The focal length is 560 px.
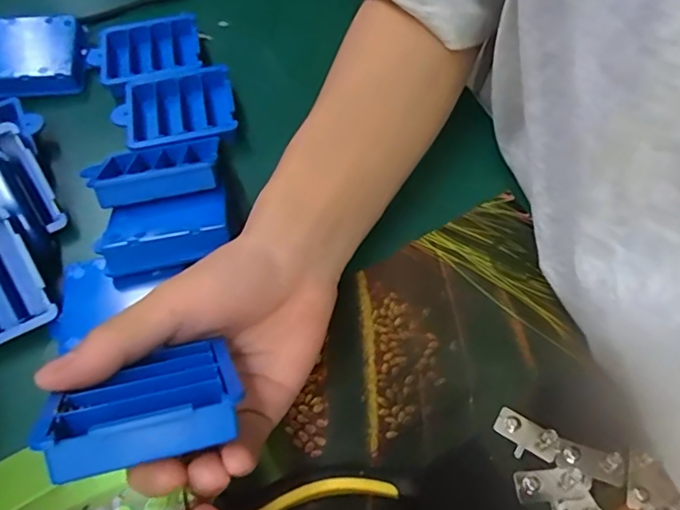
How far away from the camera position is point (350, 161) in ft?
0.962

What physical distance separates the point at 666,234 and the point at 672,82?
0.055 meters

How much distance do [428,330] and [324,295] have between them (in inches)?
2.41

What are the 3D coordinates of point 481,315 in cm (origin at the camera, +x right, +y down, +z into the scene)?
(7.5, 3.2, 29.7)

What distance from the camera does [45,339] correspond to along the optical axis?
295 mm

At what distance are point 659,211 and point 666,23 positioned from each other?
0.207 ft

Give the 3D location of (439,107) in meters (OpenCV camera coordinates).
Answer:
(0.060, -0.089, 0.335)

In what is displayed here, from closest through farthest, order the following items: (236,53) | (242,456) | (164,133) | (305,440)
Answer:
1. (242,456)
2. (305,440)
3. (164,133)
4. (236,53)

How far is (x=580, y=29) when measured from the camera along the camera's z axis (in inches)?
7.80

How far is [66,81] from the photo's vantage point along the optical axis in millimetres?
391

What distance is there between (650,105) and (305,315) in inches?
6.42

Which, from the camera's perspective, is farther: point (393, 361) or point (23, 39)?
point (23, 39)

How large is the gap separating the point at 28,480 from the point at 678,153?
29.6 centimetres

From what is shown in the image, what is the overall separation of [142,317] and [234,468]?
0.225 feet

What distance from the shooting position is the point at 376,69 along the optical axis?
0.326 m

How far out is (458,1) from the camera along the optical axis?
322 millimetres

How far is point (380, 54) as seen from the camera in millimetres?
329

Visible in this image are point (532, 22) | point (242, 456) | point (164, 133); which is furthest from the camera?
point (164, 133)

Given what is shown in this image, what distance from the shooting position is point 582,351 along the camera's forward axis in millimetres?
279

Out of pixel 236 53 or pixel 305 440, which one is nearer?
pixel 305 440

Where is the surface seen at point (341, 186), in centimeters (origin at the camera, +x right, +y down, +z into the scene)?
(0.1, -3.5, 28.7)

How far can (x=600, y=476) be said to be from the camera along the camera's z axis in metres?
0.254

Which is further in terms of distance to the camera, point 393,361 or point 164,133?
point 164,133
